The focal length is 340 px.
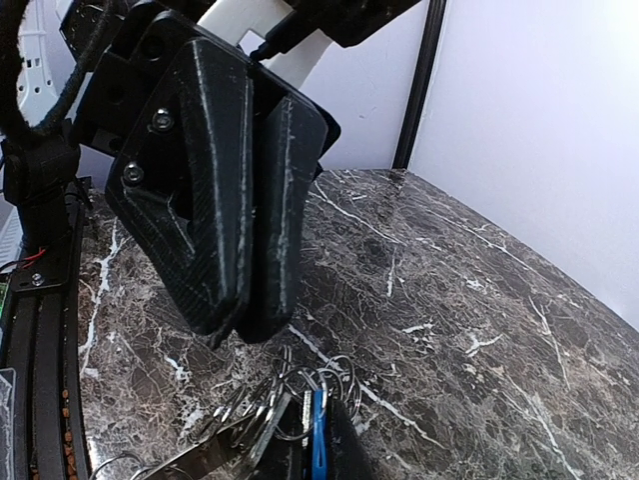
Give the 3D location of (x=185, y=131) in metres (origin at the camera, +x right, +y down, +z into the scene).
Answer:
(-0.032, -0.028, 0.082)

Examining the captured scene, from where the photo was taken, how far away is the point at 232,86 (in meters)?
0.088

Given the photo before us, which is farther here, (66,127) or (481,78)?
(481,78)

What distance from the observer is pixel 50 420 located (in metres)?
0.175

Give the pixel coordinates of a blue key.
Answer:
[317, 437]

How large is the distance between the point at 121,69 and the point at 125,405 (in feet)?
0.730

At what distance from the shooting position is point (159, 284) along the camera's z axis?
326mm

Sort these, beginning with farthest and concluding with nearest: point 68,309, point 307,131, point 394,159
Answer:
point 394,159 > point 68,309 > point 307,131

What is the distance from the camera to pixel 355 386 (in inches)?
10.38

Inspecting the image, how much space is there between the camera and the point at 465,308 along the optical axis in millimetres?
375

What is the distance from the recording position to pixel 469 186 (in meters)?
0.703

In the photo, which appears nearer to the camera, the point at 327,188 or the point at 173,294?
the point at 173,294

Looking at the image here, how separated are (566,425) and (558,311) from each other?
0.208 metres

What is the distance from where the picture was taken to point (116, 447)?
177 mm

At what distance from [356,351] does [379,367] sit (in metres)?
0.026

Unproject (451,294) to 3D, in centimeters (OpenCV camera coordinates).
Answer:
(17.5, 6.6, 39.5)

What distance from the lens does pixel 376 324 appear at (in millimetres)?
332

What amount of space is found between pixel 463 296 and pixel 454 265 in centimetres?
7.3
